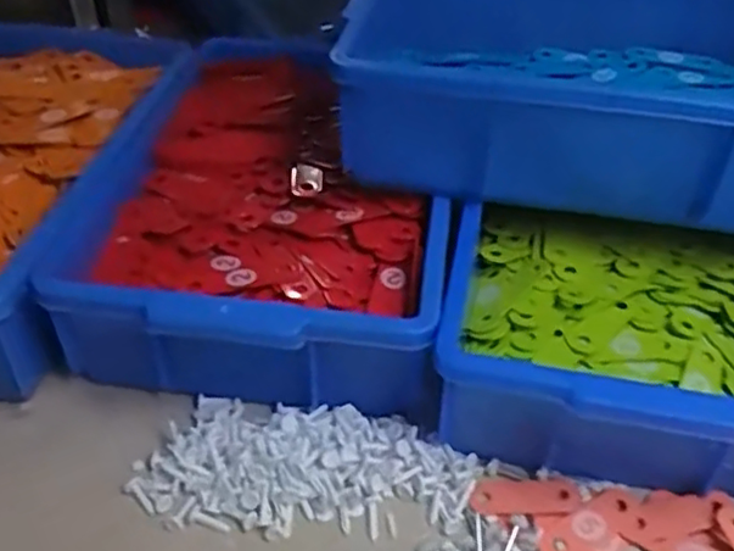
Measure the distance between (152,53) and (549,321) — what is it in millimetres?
422

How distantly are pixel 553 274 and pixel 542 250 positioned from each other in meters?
0.024

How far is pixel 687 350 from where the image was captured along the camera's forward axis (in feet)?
1.640

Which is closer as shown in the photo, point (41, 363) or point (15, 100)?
point (41, 363)

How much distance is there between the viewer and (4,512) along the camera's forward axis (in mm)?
435

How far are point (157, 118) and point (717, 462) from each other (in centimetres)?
46.4

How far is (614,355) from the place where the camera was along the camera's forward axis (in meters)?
0.495

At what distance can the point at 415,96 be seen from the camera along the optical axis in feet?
1.440

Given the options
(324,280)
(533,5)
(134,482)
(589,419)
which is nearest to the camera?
(589,419)

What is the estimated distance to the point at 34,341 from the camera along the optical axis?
1.595 feet

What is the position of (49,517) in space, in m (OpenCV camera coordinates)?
(-0.178, 0.136, 0.436)

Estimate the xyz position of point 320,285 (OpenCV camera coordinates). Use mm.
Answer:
(-30, 7, 494)

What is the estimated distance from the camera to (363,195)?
0.543 metres

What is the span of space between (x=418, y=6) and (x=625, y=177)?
0.199 metres

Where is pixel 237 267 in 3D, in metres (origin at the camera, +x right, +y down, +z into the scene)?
(-0.086, -0.006, 0.507)

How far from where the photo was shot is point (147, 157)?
542 millimetres

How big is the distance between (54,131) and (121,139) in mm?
73

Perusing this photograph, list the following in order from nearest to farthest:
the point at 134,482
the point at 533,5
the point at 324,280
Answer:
the point at 134,482
the point at 324,280
the point at 533,5

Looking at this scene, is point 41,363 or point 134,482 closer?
point 134,482

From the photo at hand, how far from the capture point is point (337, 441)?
462 millimetres

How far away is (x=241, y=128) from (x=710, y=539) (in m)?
0.424

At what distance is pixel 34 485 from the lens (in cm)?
44.7

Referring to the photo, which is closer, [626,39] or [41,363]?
[41,363]
